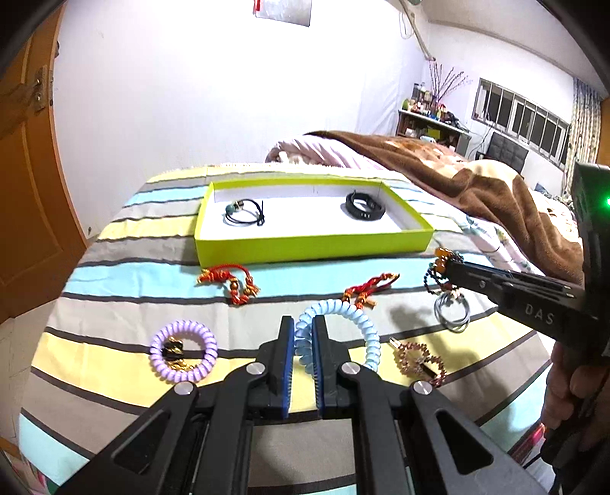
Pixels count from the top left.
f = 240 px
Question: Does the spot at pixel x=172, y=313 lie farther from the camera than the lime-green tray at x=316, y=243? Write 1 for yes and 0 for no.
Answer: 0

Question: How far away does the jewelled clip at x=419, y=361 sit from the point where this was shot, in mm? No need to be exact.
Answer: About 161 mm.

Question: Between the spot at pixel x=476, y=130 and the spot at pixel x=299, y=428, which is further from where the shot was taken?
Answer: My answer is the spot at pixel x=476, y=130.

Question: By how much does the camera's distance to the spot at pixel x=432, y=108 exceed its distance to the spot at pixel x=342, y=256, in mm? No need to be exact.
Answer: It's 1617 mm farther away.

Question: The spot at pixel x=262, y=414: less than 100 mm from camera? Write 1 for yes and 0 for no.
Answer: 1

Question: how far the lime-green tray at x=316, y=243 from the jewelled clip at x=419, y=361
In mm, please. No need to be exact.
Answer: Close to 146 mm.

